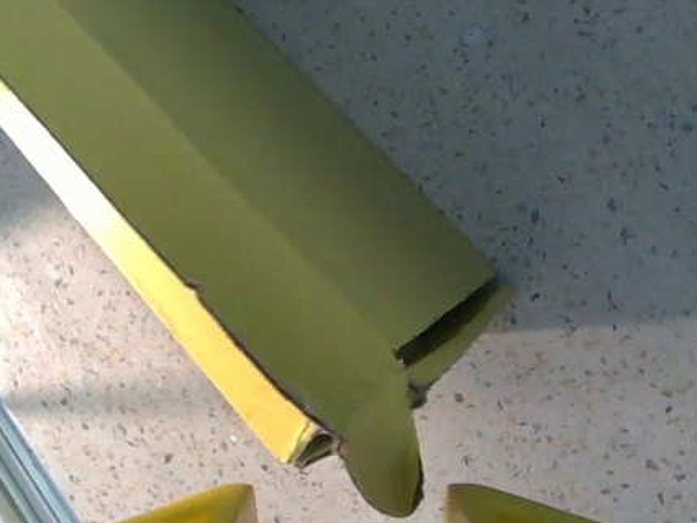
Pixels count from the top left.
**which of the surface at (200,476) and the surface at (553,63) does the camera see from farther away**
the surface at (200,476)

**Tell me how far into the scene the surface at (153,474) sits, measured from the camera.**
around 29.3cm

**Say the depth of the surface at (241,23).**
around 26.4cm

